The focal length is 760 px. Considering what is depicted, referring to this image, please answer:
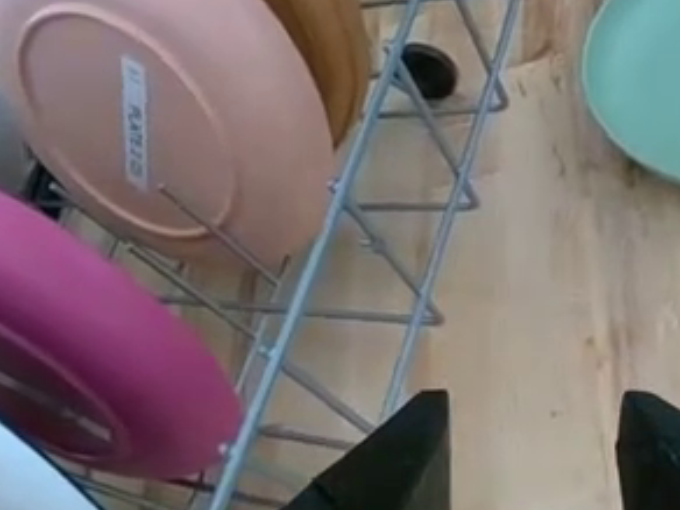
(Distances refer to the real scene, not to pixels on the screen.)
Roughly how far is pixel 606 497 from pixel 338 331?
0.179 meters

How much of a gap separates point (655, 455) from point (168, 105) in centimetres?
29.9

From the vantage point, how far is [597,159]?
16.32 inches

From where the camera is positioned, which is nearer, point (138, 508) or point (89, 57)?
point (89, 57)

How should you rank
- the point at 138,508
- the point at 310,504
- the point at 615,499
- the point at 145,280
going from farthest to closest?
the point at 145,280
the point at 138,508
the point at 615,499
the point at 310,504

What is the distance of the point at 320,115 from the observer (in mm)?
356

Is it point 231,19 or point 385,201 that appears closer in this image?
point 231,19

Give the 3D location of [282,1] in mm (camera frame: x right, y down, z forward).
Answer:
(-24, -116, 360)

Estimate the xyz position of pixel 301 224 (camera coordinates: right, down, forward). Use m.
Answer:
(-0.017, -0.014, 0.380)

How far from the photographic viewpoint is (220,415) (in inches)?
12.07

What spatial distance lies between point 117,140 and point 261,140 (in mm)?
84

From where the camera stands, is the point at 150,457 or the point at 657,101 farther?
the point at 657,101

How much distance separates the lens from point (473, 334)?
0.392 metres

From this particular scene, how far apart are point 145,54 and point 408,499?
29.8 centimetres

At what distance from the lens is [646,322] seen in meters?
0.350

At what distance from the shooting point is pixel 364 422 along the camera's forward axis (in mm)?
383

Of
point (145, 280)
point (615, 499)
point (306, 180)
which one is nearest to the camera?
point (615, 499)

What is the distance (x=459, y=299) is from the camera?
0.408 metres

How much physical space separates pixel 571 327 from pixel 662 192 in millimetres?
90

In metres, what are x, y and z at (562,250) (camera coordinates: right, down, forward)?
(0.120, -0.003, 0.393)

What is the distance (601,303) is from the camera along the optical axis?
1.200 ft

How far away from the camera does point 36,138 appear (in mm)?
411

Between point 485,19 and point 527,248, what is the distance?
0.194 metres
